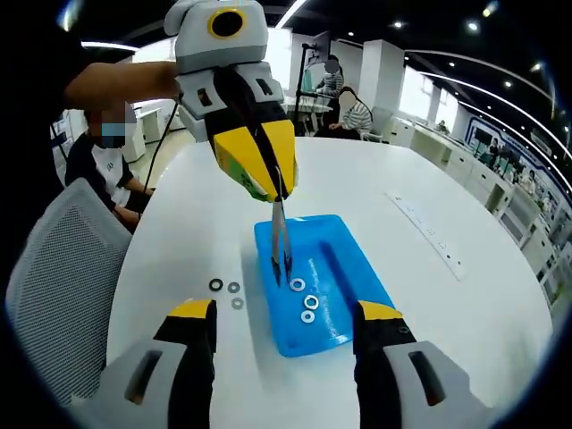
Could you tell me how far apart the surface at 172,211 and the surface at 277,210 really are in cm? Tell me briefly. Approximately 31.4 centimeters.
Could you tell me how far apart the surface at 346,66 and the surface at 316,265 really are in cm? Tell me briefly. Approximately 465.7 centimeters.
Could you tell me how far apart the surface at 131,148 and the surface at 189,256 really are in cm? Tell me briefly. Approximately 334.5 centimeters.
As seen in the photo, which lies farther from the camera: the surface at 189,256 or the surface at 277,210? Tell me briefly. The surface at 189,256, it's more distant.
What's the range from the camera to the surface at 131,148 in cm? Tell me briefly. Somewhere near 219.2 centimeters.
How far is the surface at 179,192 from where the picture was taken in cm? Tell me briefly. The camera is 38.0 centimeters from the surface at 179,192.
